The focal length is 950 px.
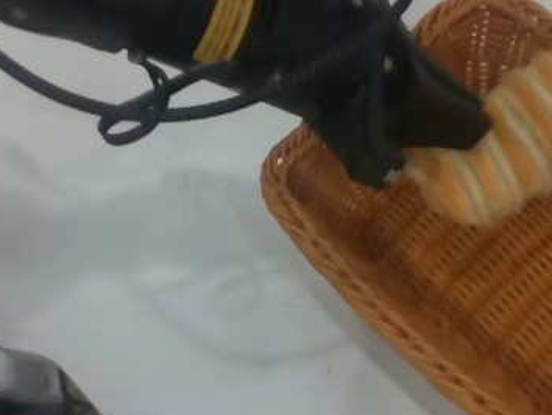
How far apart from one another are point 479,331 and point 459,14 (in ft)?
0.614

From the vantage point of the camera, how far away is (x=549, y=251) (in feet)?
1.853

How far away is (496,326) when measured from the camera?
1.802 feet

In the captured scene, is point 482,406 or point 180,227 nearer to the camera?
point 482,406

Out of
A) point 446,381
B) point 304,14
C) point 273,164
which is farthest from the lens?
point 273,164

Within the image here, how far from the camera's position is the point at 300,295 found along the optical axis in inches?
23.38

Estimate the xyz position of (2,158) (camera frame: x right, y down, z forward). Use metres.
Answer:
(-0.196, -0.035, 0.692)

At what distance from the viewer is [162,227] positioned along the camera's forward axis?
2.092ft

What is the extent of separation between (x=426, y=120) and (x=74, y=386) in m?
0.289

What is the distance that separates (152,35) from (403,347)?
0.648 ft

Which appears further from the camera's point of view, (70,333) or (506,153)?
(70,333)

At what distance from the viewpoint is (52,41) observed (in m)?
0.732

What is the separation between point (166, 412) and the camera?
57.5 cm

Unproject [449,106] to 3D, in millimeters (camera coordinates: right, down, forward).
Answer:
(84, -49, 463)

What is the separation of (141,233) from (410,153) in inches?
8.46

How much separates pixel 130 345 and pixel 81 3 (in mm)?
271

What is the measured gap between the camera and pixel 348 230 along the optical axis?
588 millimetres

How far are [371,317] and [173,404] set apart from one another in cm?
15.8

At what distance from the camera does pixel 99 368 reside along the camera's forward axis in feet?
1.963

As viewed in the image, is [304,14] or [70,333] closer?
[304,14]

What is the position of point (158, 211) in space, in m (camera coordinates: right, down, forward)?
(-0.080, 0.003, 0.644)

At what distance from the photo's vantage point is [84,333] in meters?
0.613

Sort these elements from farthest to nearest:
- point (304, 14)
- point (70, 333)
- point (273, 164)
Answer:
point (70, 333) → point (273, 164) → point (304, 14)
